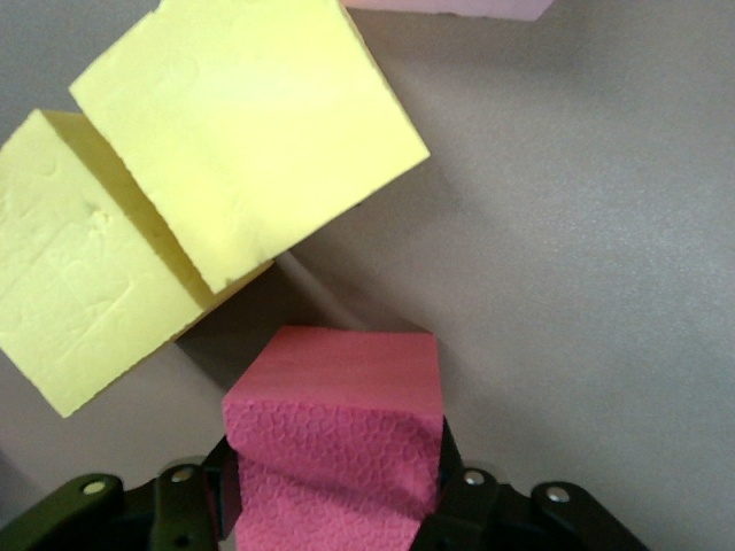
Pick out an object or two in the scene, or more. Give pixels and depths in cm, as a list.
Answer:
- red block (335, 436): 11.8 cm

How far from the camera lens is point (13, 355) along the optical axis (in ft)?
0.408

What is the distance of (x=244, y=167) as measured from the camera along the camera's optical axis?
10.2 centimetres

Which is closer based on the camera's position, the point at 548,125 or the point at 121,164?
the point at 121,164

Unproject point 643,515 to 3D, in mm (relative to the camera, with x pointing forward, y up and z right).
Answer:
(182, -97, 112)

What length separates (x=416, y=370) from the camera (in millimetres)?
139

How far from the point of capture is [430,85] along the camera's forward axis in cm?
14.8

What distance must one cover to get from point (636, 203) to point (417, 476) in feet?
0.378

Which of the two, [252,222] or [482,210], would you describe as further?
[482,210]

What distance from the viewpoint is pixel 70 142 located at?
109 mm

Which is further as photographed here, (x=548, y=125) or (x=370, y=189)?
(x=548, y=125)

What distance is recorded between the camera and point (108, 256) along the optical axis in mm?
113

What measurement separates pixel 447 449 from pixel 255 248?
8.0cm

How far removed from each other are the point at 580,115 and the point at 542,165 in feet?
0.063

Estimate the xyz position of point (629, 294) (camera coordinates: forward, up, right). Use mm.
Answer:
(159, -5, 93)

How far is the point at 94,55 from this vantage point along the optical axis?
0.519 ft

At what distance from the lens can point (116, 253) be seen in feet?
0.371

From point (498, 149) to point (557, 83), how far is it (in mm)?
27
